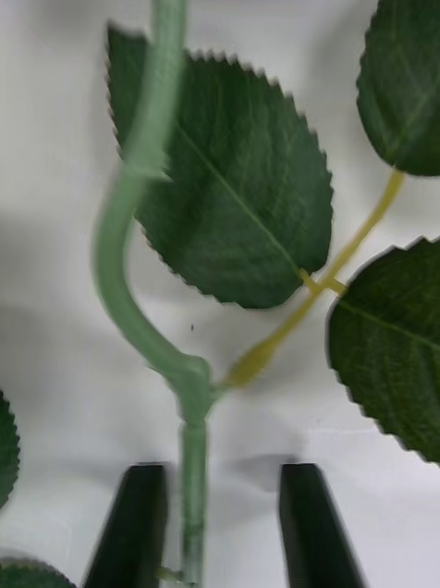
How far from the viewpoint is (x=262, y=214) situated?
0.074 meters

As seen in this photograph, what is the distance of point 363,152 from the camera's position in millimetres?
72

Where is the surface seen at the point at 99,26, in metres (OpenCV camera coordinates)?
(-0.021, -0.047, 0.063)

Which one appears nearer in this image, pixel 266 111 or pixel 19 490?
pixel 266 111

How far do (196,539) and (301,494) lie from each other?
0.133 feet

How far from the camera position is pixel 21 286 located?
78mm

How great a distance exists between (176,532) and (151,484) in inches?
1.11

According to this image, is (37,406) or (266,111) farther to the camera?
(37,406)

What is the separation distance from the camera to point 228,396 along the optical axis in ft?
0.296

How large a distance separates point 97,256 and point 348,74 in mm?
60

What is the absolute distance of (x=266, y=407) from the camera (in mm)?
92

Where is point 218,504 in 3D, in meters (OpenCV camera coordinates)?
(0.000, 0.059, 0.102)

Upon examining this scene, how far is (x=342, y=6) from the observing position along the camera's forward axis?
0.064 m

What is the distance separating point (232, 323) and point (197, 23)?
58 mm

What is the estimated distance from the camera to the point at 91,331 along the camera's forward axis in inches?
3.23

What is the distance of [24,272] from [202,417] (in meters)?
0.053

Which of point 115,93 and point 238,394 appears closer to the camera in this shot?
point 115,93

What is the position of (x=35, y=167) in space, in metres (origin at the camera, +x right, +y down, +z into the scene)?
(-0.036, -0.025, 0.070)

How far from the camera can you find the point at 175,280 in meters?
0.079

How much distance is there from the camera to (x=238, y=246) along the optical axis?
2.96 inches

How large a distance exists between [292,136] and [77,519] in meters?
0.113
